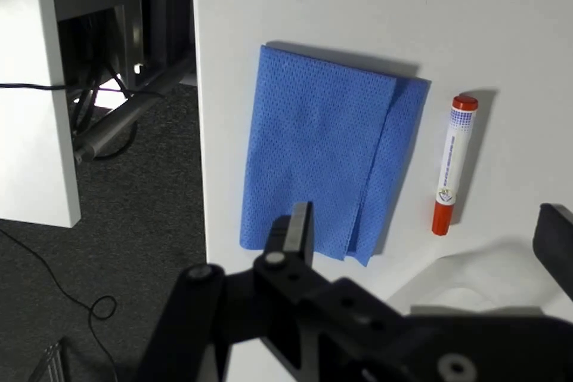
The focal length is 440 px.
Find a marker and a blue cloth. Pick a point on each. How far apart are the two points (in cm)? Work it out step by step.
Marker: pixel (463, 103), depth ≈ 34.0 cm
Blue cloth: pixel (336, 112), depth ≈ 34.7 cm
Difference in the image plane ≈ 9.9 cm
Depth difference = 34.7 − 34.0 = 0.7 cm
Straight-line distance = √(difference in the image plane² + depth difference²) = √(9.9² + 0.7²) = 9.9 cm
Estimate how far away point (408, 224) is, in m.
0.42
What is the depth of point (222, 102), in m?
0.36
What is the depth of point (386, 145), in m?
0.36
